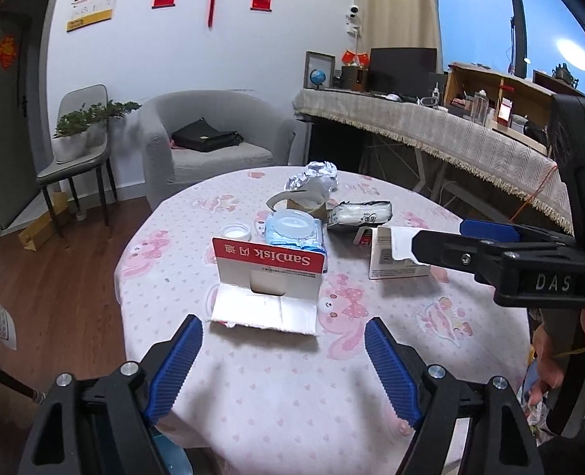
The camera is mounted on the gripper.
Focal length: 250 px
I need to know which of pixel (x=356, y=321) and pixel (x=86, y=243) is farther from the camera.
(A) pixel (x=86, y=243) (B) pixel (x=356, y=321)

A

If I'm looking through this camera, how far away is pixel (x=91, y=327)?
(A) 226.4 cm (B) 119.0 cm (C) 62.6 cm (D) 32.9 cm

C

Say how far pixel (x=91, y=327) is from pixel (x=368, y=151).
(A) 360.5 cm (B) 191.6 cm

B

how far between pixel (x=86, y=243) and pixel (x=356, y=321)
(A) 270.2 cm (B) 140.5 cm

B

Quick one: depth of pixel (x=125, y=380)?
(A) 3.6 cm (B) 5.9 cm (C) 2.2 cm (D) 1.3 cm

B

